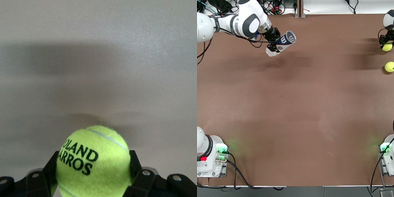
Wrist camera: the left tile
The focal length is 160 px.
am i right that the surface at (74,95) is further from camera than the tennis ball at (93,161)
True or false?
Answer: true
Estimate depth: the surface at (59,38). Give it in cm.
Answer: 15.7 cm
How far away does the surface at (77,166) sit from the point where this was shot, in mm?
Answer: 115 mm
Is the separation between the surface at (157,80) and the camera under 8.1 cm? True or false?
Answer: false
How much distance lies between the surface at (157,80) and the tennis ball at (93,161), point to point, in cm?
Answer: 10.7 cm
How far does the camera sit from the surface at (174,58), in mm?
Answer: 162 mm
